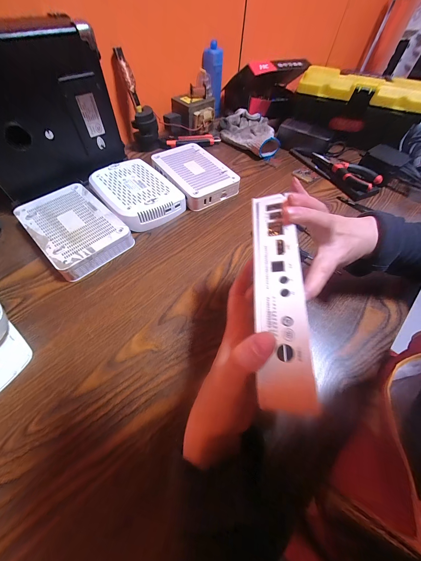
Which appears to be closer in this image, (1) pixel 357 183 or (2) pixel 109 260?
(2) pixel 109 260

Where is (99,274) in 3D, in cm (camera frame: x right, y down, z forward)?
(-17.3, -0.9, 33.0)

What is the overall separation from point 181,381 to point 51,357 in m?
0.163

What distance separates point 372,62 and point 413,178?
972 mm

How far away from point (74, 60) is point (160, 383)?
18.65 inches

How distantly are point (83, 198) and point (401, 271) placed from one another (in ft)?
1.651

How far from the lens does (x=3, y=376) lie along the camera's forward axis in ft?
0.802

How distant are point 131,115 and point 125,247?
0.352 metres

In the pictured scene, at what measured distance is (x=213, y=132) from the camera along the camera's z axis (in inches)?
22.64

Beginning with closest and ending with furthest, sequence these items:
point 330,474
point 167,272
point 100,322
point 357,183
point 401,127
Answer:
point 330,474 → point 100,322 → point 167,272 → point 357,183 → point 401,127

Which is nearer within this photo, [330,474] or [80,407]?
[330,474]

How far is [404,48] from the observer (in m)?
0.790

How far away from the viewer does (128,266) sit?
0.341m

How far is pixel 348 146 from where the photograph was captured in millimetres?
528

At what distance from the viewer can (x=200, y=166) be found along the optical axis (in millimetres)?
446

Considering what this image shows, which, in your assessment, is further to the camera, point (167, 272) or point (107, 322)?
point (167, 272)

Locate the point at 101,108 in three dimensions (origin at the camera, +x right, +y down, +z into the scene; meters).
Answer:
(-0.193, -0.304, 0.375)

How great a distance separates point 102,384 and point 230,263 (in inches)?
9.53

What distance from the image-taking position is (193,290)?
1.051 ft

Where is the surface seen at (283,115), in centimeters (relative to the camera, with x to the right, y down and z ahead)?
(20.7, -46.8, 60.1)

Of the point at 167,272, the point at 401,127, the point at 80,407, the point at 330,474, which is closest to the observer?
the point at 330,474

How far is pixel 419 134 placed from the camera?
0.498m

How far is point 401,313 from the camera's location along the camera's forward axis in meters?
0.316
